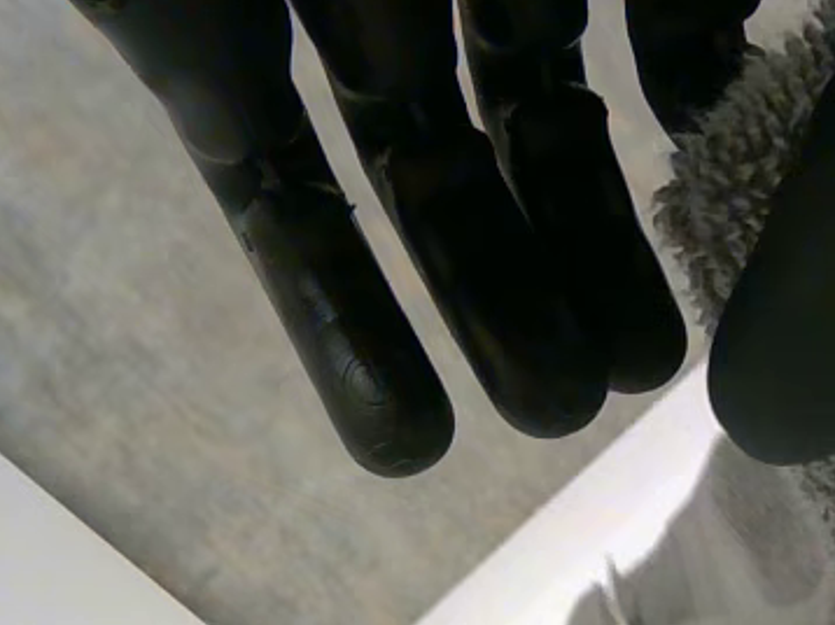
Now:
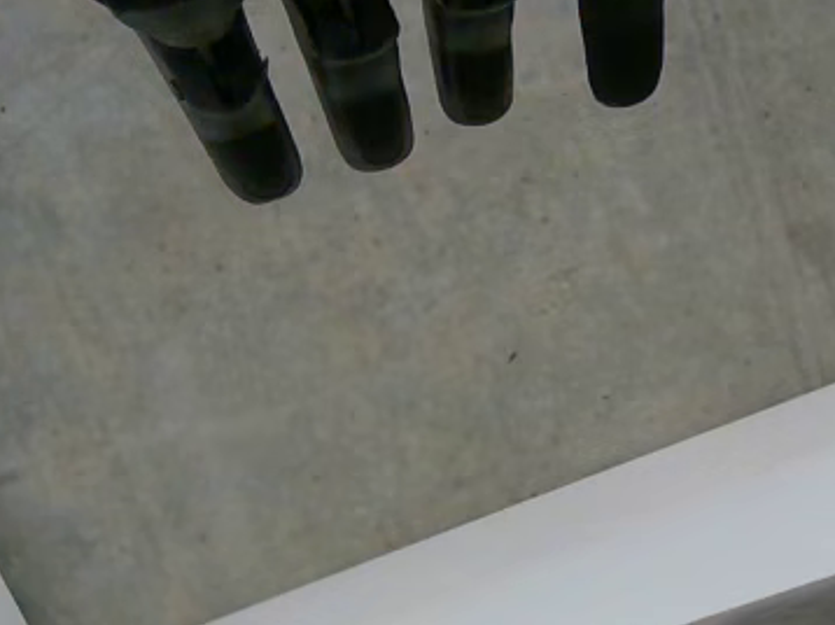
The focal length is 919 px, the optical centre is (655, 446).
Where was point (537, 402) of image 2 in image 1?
hidden
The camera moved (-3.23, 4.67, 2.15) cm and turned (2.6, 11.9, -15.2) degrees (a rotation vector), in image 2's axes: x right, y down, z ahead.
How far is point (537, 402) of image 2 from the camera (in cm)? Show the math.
Match in image 1: hidden, so can't triangulate
Depth by eye ~ 68.8 cm
